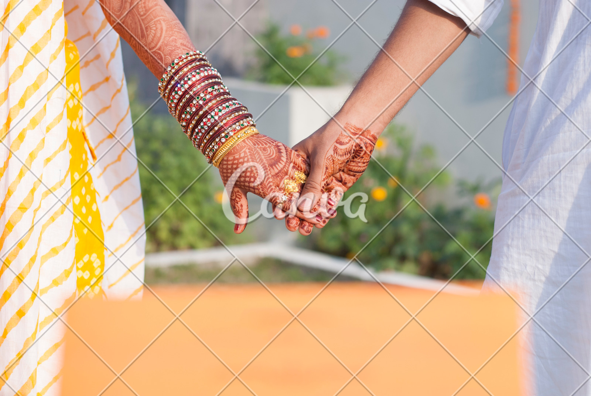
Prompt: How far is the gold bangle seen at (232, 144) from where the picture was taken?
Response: From the lens, the gold bangle seen at (232, 144) is about 890mm away.

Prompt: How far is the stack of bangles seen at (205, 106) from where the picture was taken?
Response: From the lens, the stack of bangles seen at (205, 106) is about 882mm away.

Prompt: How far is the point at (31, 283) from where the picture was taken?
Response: From the lens, the point at (31, 283) is about 767mm away.

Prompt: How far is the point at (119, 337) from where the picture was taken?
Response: From the lens, the point at (119, 337) is about 638mm away.

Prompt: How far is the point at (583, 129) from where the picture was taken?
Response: From the lens, the point at (583, 129) is about 740mm away.

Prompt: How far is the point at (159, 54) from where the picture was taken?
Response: From the lens, the point at (159, 54) is about 890mm away.

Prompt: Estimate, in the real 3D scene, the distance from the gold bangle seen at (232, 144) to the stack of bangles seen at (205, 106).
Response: The real-world distance between the gold bangle seen at (232, 144) and the stack of bangles seen at (205, 106) is approximately 55mm.

